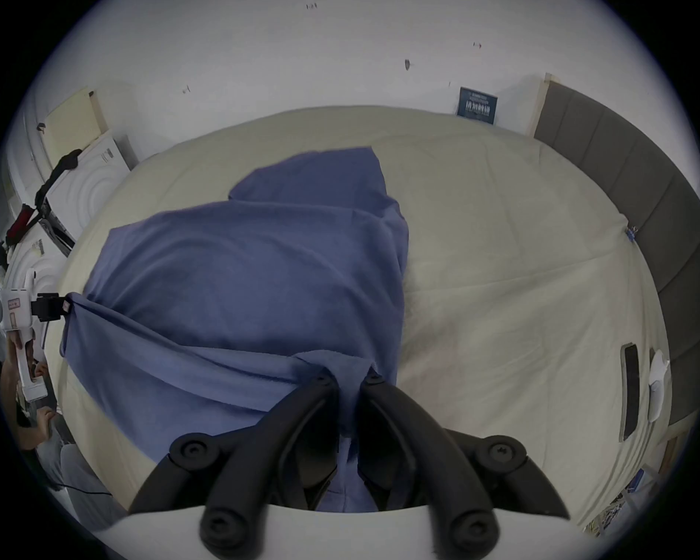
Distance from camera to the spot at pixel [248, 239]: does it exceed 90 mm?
yep
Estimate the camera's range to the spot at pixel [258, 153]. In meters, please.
0.369 m
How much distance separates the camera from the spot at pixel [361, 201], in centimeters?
21.6 cm
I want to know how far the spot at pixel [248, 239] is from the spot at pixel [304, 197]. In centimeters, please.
7.8 cm
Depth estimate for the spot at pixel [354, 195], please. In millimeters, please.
220 mm
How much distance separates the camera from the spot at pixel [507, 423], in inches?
4.4 in
